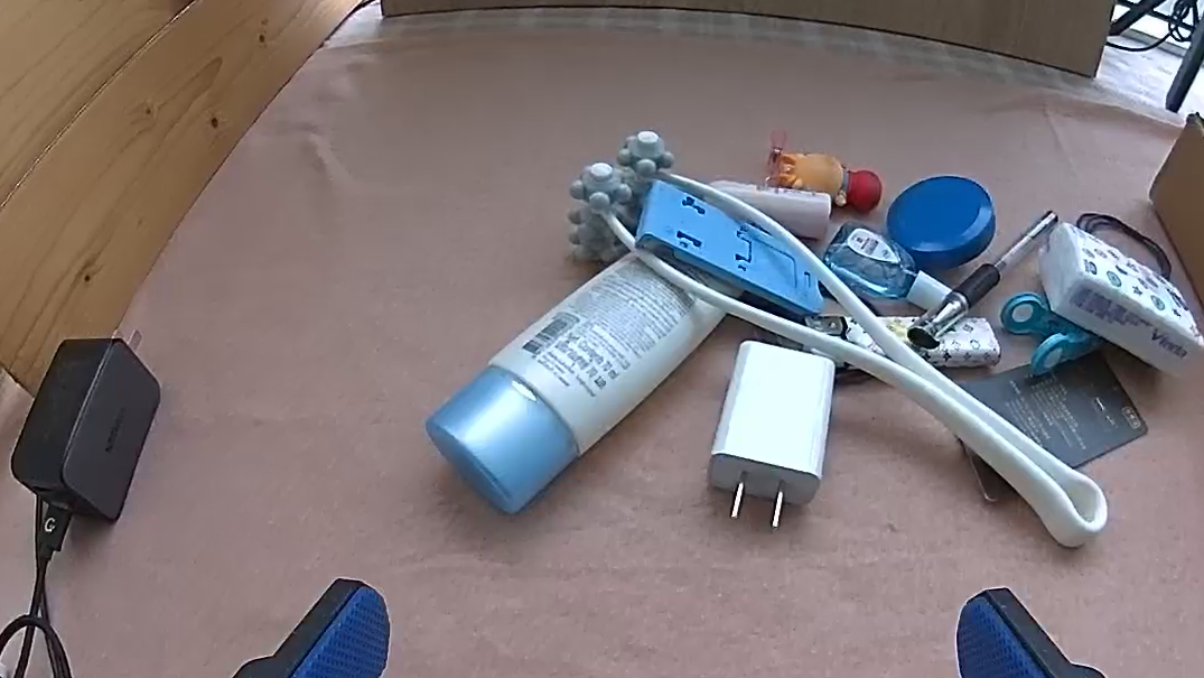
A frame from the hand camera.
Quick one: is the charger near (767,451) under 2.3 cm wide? Nope
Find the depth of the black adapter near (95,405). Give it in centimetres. Approximately 19.4 cm
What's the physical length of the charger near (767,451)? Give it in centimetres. Approximately 5.1 cm
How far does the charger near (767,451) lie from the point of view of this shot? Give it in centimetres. Approximately 21.2 cm
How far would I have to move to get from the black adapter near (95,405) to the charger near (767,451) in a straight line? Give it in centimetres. Approximately 25.0 cm
